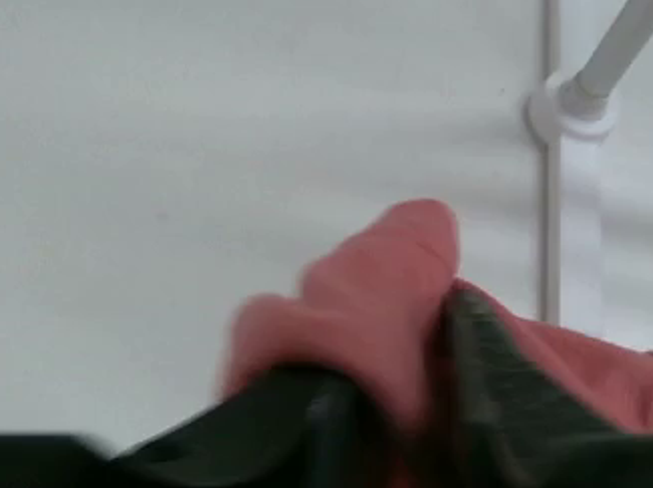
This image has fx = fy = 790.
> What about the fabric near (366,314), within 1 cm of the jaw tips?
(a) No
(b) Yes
(a)
